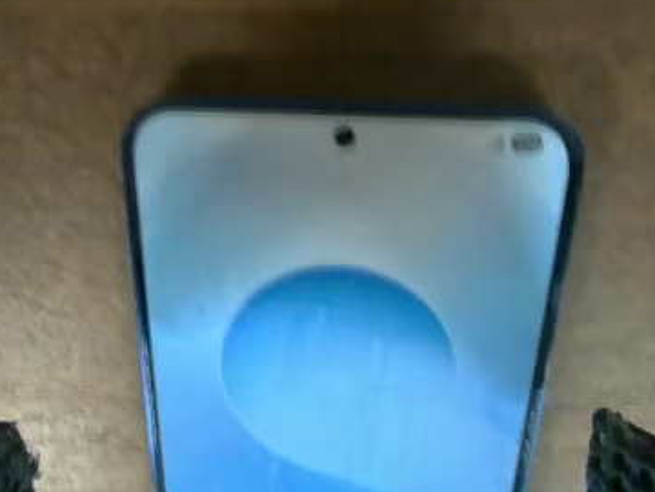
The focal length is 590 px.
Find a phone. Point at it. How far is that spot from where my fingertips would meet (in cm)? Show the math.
Where the fingertips would meet: at (306, 452), depth ~ 9.5 cm
Phone: at (350, 232), depth ~ 10.3 cm
Forward = object depth - fingertip depth = 10.3 - 9.5 = 0.8 cm
Right of the fingertips ~ 0.8 cm
Down from the fingertips ~ -3.6 cm
Distance = sqrt(forward**2 + right**2 + down**2) = sqrt(0.8**2 + 0.8**2 + (-3.6)**2) = 3.8 cm
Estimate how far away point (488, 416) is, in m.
0.11
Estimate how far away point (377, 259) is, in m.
0.10
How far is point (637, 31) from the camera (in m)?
0.10
